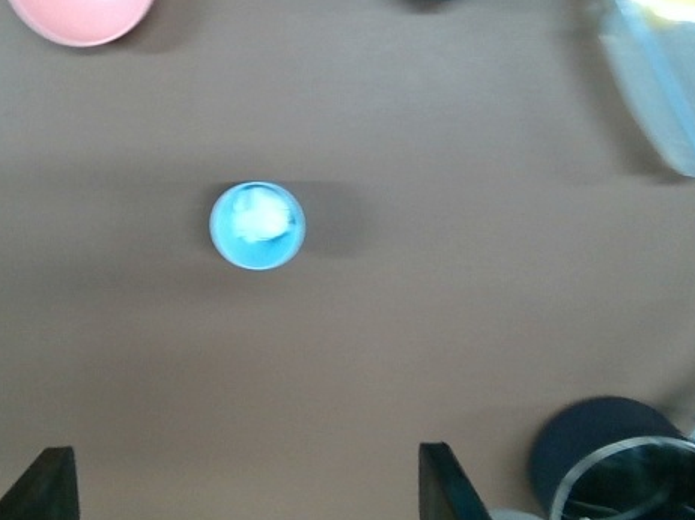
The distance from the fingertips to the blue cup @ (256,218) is 42 centimetres.
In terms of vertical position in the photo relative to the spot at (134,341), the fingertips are further down.
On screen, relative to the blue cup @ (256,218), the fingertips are lower.
